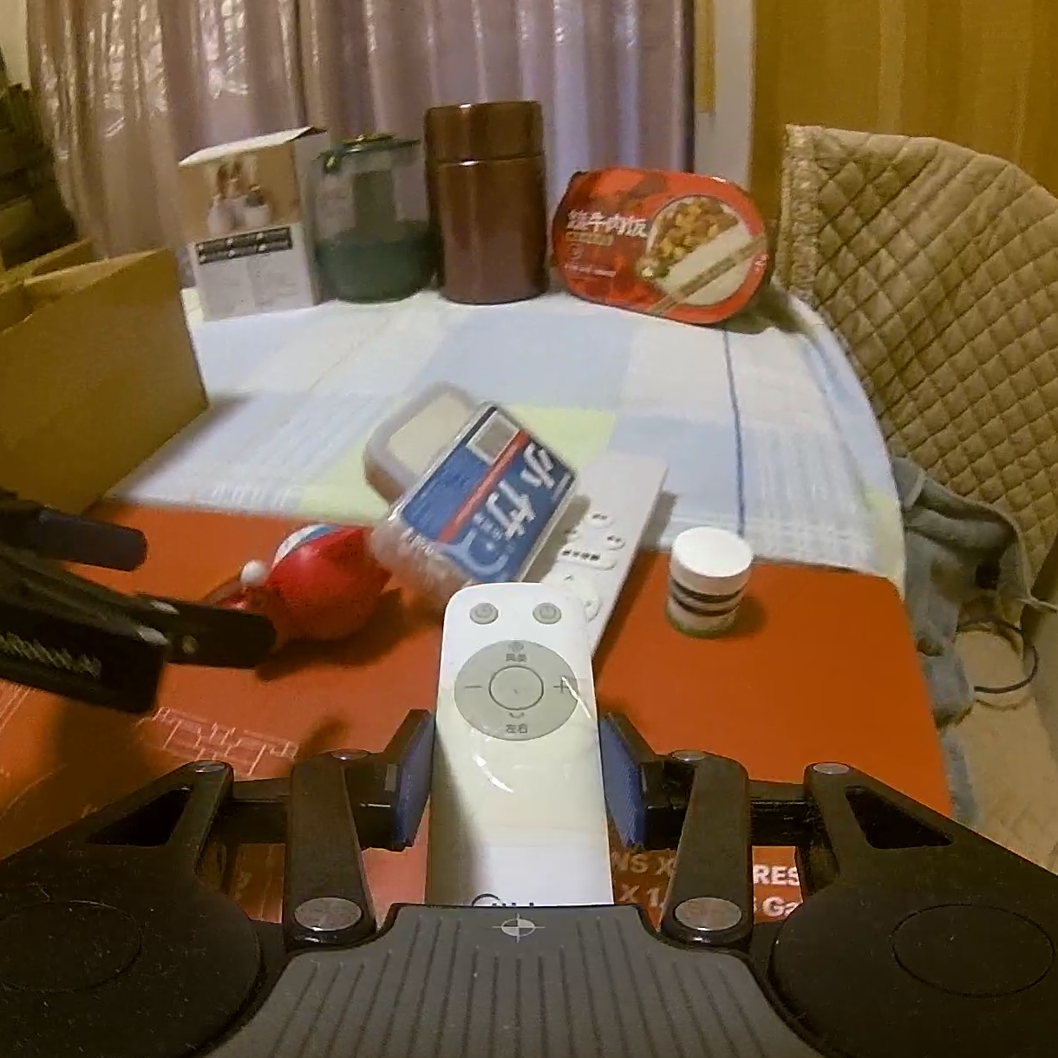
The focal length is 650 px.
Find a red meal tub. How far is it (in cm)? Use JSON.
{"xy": [665, 246], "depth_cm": 49.0}
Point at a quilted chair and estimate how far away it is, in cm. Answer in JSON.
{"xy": [962, 267], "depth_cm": 47.1}
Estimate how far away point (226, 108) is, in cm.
121.2
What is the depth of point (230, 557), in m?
0.30
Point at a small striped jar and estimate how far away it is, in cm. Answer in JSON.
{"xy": [707, 584], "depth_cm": 23.4}
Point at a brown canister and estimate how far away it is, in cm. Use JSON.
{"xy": [487, 205], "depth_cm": 51.3}
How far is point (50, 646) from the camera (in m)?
0.12
